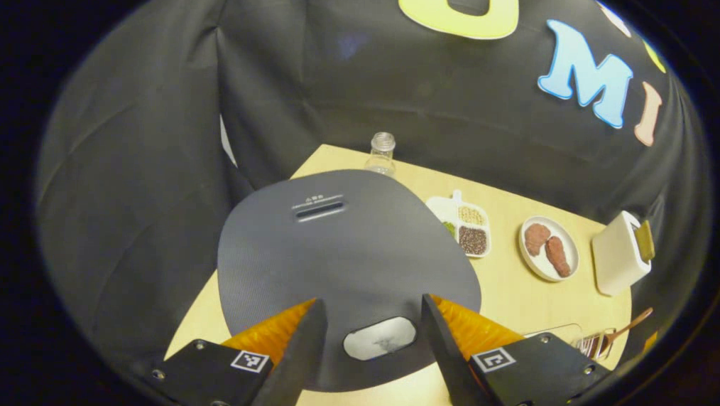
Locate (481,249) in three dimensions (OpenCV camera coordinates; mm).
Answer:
(262, 115, 434)

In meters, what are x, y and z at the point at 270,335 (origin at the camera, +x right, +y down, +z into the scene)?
(-0.050, 0.082, 0.097)

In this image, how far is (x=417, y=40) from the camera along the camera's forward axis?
403 millimetres

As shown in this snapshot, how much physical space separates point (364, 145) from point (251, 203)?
0.489 meters

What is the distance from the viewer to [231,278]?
18.4cm

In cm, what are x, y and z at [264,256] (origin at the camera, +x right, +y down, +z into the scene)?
(-9.5, 6.0, 20.5)

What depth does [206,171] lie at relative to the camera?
0.644 meters

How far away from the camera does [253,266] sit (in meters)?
0.197

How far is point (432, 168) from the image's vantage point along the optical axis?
2.184 feet

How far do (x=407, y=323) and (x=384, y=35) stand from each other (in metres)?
0.638

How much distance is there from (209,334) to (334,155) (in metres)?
0.635

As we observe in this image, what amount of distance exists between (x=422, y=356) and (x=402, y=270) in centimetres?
9.3

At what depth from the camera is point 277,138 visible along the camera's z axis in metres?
0.720

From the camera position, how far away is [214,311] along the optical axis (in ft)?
1.034

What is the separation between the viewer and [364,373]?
132 millimetres

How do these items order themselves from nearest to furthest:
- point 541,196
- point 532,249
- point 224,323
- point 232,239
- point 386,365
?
point 386,365 < point 232,239 < point 224,323 < point 532,249 < point 541,196

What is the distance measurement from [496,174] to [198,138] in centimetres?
96.1

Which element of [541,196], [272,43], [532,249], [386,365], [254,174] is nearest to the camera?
[386,365]

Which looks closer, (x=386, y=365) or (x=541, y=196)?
(x=386, y=365)

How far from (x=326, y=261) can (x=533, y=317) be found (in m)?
0.455

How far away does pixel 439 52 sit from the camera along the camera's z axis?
16.29 inches

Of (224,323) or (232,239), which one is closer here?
(232,239)

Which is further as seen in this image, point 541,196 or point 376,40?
point 541,196
